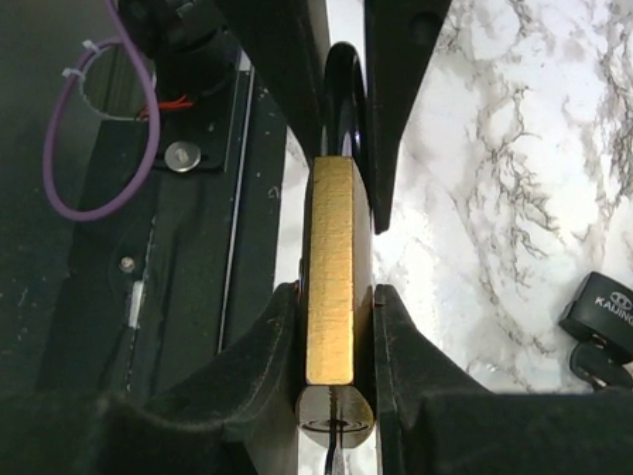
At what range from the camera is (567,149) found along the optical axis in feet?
1.554

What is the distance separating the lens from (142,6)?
39.3cm

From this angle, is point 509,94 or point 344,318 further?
point 509,94

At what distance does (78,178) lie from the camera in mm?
479

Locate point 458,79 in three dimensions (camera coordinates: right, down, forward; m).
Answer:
(0.133, -0.148, 0.508)

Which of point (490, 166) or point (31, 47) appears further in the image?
point (31, 47)

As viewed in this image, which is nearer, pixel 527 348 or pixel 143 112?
pixel 527 348

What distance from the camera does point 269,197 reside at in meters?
0.470

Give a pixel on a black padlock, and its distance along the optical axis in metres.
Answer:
(611, 308), 0.387 metres

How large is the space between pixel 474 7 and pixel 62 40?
1.320 feet

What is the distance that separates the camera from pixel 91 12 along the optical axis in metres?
0.555

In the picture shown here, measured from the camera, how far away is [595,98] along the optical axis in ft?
1.622

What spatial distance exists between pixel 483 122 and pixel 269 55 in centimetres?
39.6

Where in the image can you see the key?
(335, 468)

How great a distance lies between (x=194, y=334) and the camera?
42.4 cm

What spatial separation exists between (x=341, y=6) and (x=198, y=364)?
1.207 ft

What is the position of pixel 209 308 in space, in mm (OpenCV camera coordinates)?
(-80, 54, 431)

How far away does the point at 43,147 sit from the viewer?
493mm

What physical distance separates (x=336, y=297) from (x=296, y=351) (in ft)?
0.052
